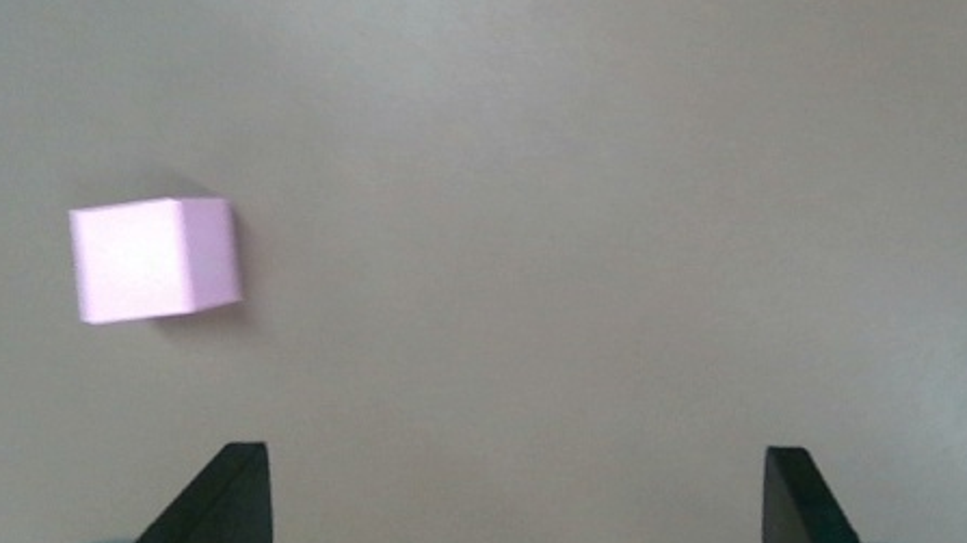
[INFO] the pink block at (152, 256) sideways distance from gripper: left: 21 centimeters
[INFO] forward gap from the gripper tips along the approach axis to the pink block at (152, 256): 29 centimeters
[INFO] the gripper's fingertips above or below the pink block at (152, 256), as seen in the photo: below
